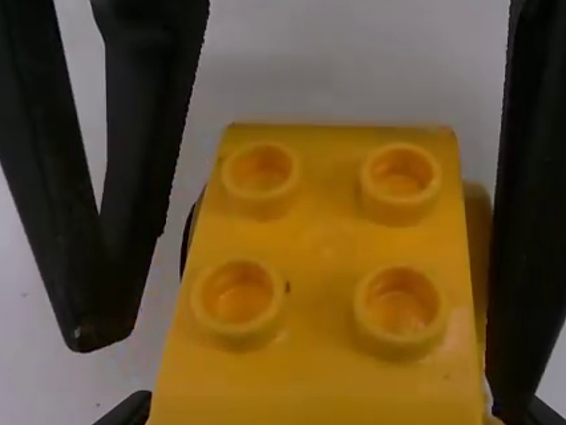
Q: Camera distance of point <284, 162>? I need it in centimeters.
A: 6.6 cm
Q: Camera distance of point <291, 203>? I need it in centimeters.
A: 6.3 cm
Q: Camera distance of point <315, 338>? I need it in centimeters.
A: 5.3 cm
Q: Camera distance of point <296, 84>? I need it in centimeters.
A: 16.1 cm
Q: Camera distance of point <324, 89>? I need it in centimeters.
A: 15.9 cm
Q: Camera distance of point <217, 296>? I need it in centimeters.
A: 5.7 cm
